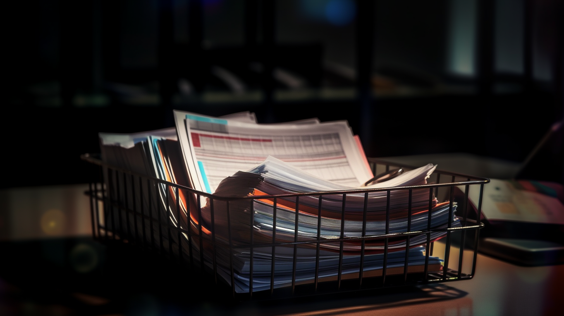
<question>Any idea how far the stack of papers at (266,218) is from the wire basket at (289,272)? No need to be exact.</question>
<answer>approx. 2 inches</answer>
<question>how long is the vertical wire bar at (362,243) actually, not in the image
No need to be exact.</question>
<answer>approx. 4 inches</answer>
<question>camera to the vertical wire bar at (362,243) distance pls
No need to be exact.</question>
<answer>approx. 29 inches</answer>
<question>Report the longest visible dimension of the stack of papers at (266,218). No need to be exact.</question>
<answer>approx. 14 inches</answer>
